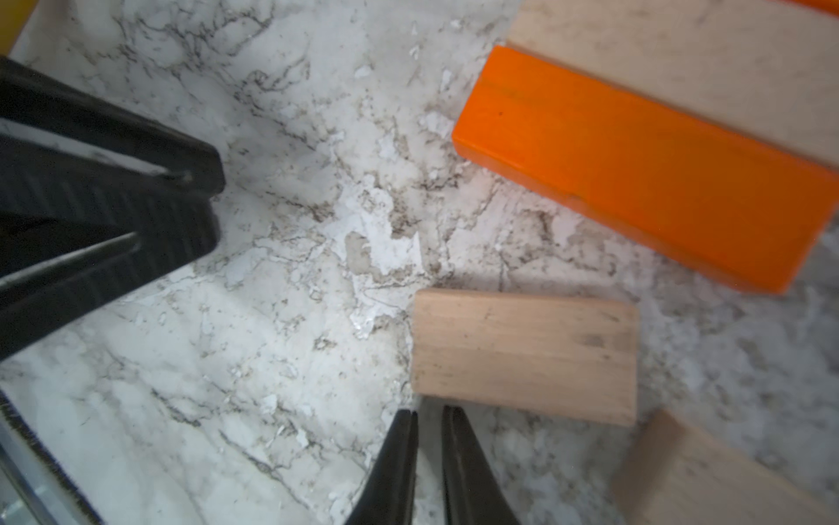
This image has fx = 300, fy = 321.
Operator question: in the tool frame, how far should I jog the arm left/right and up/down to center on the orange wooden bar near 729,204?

7.4 centimeters right; 6.8 centimeters up

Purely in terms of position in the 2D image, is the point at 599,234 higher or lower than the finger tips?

higher

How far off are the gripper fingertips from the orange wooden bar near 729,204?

~10.1 centimeters

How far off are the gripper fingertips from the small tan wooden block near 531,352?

~4.4 centimeters

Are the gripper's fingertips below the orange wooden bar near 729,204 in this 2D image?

yes

